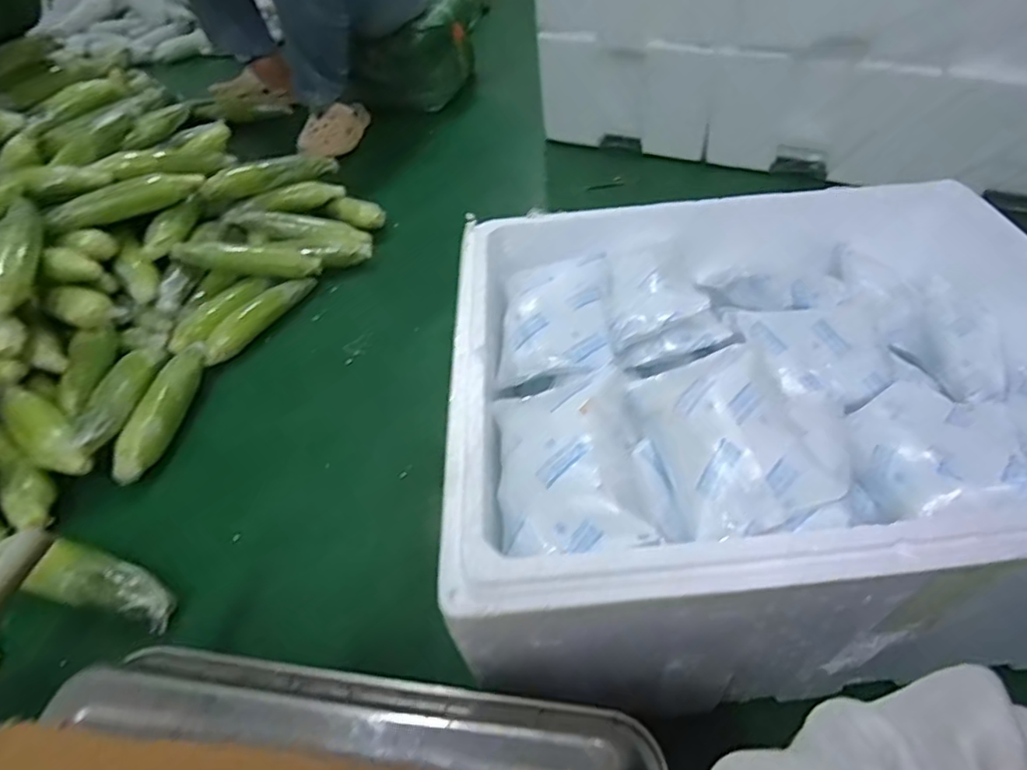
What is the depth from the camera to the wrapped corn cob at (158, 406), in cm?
84.9
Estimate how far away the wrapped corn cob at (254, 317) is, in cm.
101.0
